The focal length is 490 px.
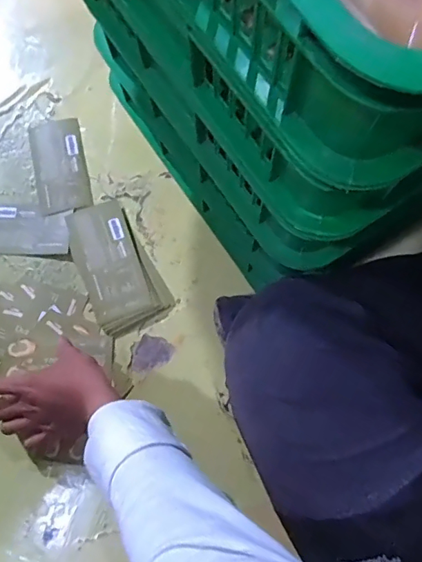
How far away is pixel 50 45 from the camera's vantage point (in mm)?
688

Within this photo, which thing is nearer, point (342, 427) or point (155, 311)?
point (342, 427)

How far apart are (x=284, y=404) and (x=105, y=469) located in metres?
0.165

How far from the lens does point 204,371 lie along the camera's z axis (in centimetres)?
57.5

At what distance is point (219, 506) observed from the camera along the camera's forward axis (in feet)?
1.171

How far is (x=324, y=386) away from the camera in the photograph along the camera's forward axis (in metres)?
0.364

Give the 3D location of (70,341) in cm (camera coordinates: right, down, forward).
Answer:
(-17.0, 7.3, 58.4)

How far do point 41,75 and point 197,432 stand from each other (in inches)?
20.70

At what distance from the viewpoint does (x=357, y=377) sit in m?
0.372

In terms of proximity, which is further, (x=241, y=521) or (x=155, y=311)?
(x=155, y=311)

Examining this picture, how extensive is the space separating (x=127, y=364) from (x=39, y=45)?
1.548 feet

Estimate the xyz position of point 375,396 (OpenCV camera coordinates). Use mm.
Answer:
(126, 89, 374)

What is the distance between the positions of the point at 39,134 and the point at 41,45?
143 millimetres

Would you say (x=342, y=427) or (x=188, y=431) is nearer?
(x=342, y=427)

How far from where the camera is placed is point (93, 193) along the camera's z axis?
641 millimetres

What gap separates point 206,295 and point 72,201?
21.5 cm

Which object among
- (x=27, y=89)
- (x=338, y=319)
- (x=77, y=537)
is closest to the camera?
(x=338, y=319)

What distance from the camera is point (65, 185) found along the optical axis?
0.637 meters

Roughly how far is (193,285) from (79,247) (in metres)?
0.152

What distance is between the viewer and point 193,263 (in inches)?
24.27

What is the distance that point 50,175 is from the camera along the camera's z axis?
641mm

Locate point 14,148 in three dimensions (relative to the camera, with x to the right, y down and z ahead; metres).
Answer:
(-0.264, -0.179, 0.652)

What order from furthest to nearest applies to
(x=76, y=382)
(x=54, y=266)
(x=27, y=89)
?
(x=27, y=89) → (x=54, y=266) → (x=76, y=382)
